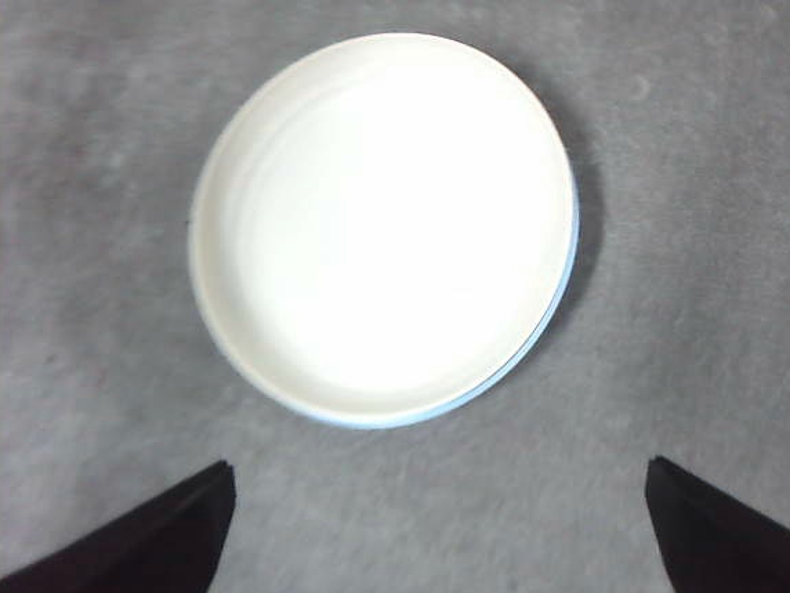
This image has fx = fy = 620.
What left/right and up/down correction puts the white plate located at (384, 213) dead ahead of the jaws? left by 3.2 cm, up by 0.6 cm
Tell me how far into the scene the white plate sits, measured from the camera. about 35.0 cm
